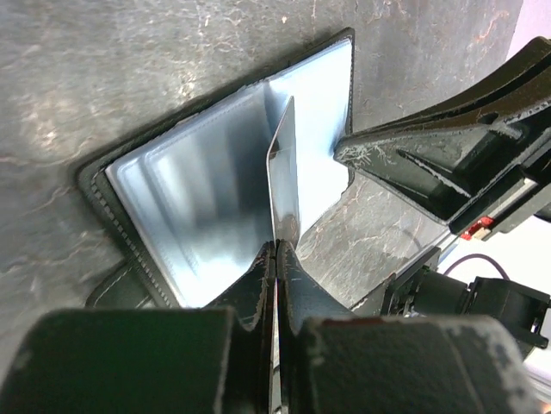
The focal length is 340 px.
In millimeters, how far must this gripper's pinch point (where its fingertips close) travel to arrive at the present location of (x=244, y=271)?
29

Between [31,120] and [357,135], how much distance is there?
156 mm

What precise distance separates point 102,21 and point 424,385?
11.8 cm

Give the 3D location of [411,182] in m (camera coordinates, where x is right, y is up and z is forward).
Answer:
(0.078, 0.015, 0.202)

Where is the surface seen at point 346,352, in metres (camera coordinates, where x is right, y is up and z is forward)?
(0.006, -0.013, 0.031)

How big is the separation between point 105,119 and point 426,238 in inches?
18.22

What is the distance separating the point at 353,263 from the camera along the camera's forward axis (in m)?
0.297

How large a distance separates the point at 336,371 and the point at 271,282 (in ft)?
0.230

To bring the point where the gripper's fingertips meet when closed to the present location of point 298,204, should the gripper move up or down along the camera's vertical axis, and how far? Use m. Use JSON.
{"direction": "up", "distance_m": 0.021}

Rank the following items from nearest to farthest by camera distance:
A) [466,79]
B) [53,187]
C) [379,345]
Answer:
[379,345]
[53,187]
[466,79]

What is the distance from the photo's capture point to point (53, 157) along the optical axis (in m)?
0.098

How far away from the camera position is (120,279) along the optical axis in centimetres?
12.6

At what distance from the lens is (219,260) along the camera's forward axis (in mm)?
154

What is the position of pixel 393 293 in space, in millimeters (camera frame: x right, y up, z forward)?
(131, -100, 393)

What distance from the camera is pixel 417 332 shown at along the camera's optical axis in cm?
3.3

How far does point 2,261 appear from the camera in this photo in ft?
0.314

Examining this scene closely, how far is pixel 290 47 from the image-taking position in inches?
6.33

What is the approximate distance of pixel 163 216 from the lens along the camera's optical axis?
0.408 ft

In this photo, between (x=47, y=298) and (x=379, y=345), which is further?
(x=47, y=298)

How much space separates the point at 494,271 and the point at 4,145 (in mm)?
778

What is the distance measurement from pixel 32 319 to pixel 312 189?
14.0cm

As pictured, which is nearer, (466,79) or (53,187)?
(53,187)

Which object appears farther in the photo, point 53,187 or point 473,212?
point 473,212

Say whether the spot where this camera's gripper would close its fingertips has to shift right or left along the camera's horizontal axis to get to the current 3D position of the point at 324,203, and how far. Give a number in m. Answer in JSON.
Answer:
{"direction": "right", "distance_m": 0.029}

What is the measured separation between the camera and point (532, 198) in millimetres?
173

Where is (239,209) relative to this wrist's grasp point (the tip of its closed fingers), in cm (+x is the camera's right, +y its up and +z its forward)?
(-1.7, 1.9, 0.4)

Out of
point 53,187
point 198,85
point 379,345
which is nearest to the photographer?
point 379,345
